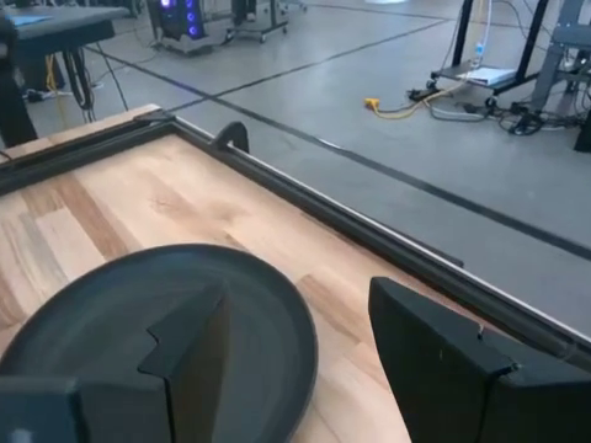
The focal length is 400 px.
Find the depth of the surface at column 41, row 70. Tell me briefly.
Maybe 338 centimeters.

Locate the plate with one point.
column 113, row 318

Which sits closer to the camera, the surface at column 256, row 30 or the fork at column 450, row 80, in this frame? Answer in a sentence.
I can't answer that: there isn't a fork in the photo.

